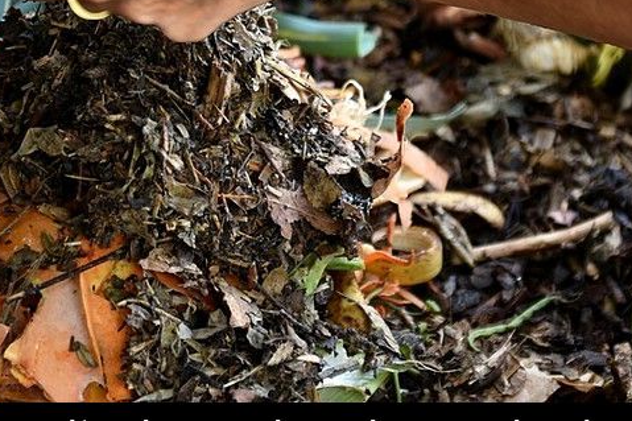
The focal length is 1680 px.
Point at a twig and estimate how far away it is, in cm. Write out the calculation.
Location: (544, 239)
Edges: (474, 258), (615, 221)
Span in pixels = sqrt((615 - 474)^2 + (258 - 221)^2) = 146 px
Physical span ≈ 7.0 cm
Depth = focal length * physical span / span in pixels = 1680 * 7.0 / 146 = 80.5 cm
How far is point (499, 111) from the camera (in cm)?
88.4
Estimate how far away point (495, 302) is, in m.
0.784
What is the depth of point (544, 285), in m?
0.803
